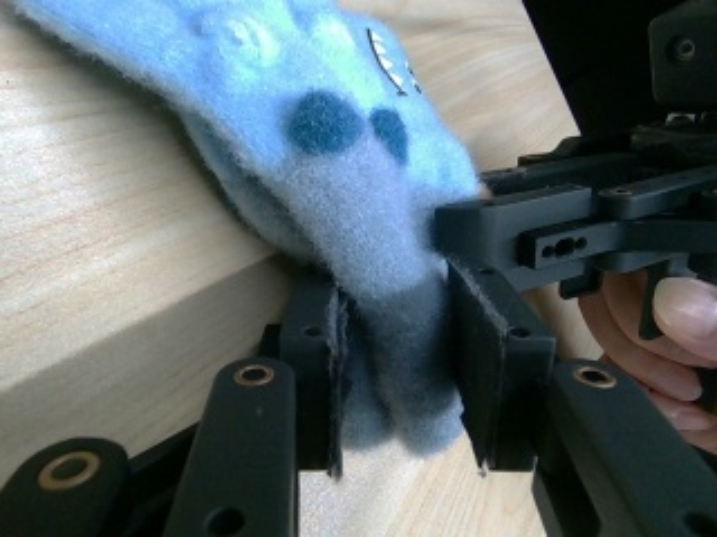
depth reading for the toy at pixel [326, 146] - 0.100 metres
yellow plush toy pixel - not in frame
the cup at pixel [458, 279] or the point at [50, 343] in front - no cup in view
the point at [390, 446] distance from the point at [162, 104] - 0.088 metres
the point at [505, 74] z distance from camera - 0.279 metres
